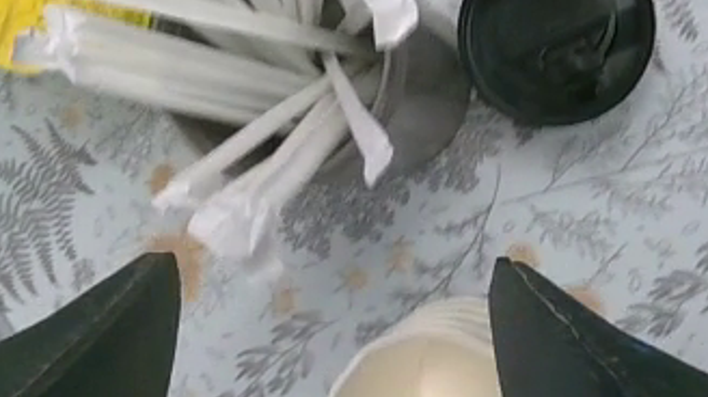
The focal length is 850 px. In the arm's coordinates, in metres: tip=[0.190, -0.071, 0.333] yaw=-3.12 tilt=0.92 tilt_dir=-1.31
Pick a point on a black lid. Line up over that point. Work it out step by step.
Black lid: at (557, 14)
Where the gripper would land: (516, 211)
Offset right in the picture ≈ 0.024 m
Offset up in the picture ≈ 0.098 m
Picture right, in the arm's axes = (cos(yaw), sin(yaw)) = (cos(-3.12), sin(-3.12)) = (-1.000, -0.022)
Picture up, in the arm's axes = (-sin(yaw), cos(yaw)) = (0.022, -1.000)
Move = offset right × picture right + offset up × picture up = 0.024 × (-1.000, -0.022) + 0.098 × (0.022, -1.000) = (-0.022, -0.099) m
Goal = tip + move = (0.190, -0.071) + (-0.022, -0.099) = (0.168, -0.170) m
Length of the move = √((-0.022)² + (-0.099)²) = 0.101 m
Lined up to begin with (within 0.02 m)? 0.101 ≥ 0.02, so no
